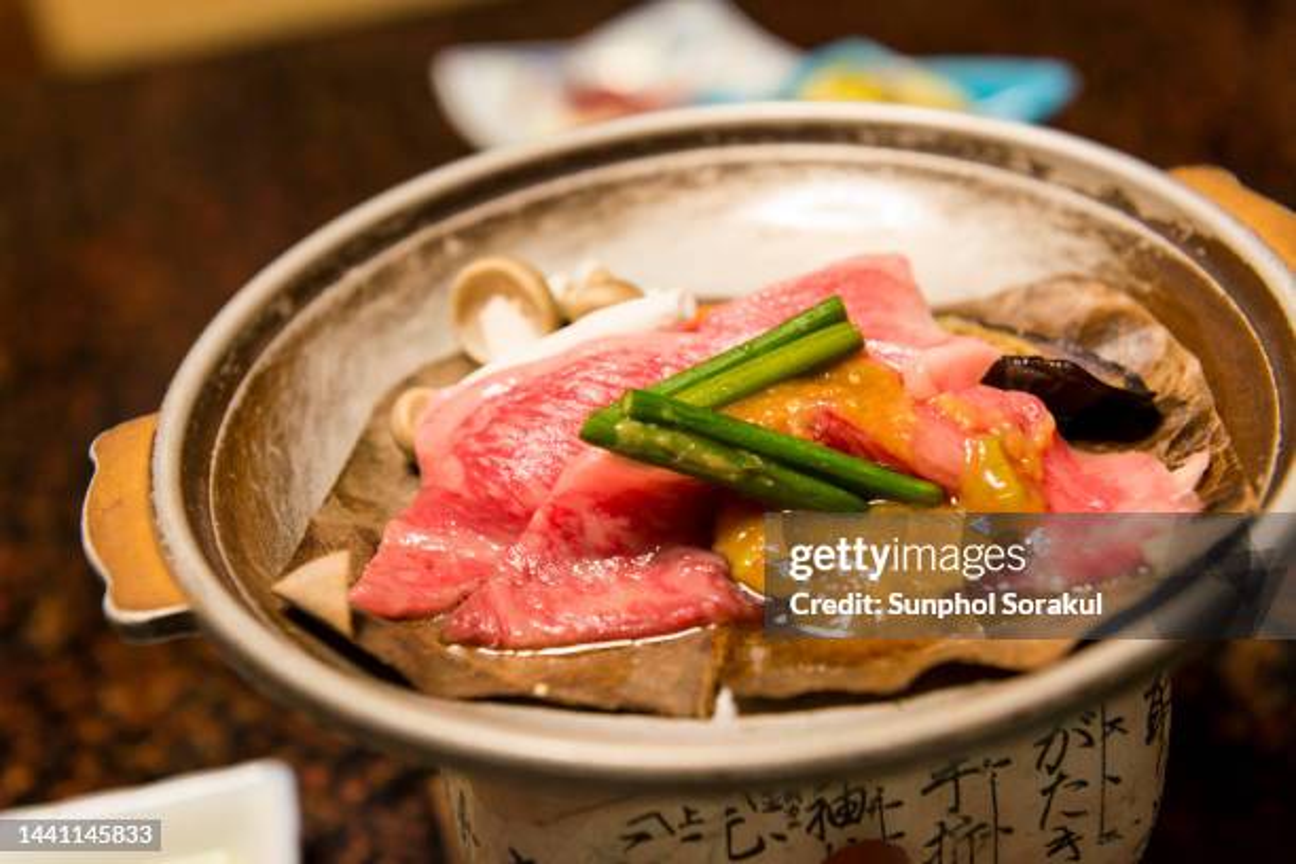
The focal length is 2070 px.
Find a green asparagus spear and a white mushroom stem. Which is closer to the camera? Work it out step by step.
Green asparagus spear: at (782, 450), depth ≈ 33.9 cm
White mushroom stem: at (602, 327), depth ≈ 38.2 cm
Depths: 33.9 < 38.2
Closer to the camera: green asparagus spear
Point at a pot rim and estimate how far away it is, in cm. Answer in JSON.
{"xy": [644, 731], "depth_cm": 32.1}
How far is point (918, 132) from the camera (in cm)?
42.3
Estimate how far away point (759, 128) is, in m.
0.43
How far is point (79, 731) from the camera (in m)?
0.45
